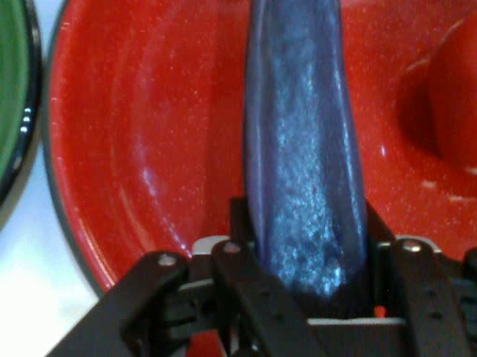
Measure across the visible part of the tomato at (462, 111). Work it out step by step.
True size ≈ 5.5 cm
Edges: (462, 21), (462, 166)
Size in pixels = 166 − 21 = 145 px
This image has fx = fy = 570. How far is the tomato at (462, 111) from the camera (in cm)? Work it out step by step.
Distance = focal length × true size ÷ size in pixels = 570 × 5.5 ÷ 145 = 21.6 cm
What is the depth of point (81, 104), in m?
0.231
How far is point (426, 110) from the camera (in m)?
0.251
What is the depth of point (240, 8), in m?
0.259
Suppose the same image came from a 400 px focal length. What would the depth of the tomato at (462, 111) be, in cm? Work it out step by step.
Distance = focal length × true size ÷ size in pixels = 400 × 5.5 ÷ 145 = 15.2 cm
